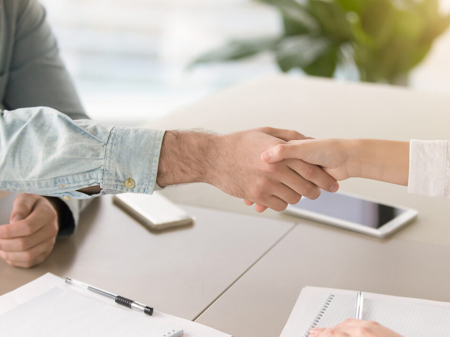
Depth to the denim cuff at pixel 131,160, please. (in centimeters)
127.1 cm, roughly.
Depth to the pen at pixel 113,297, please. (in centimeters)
117.4 cm, roughly.
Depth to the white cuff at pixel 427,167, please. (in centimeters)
123.0 cm, roughly.
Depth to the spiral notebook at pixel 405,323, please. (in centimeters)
111.1 cm, roughly.
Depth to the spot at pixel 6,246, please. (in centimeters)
125.3 cm, roughly.
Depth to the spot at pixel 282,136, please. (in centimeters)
139.4 cm, roughly.
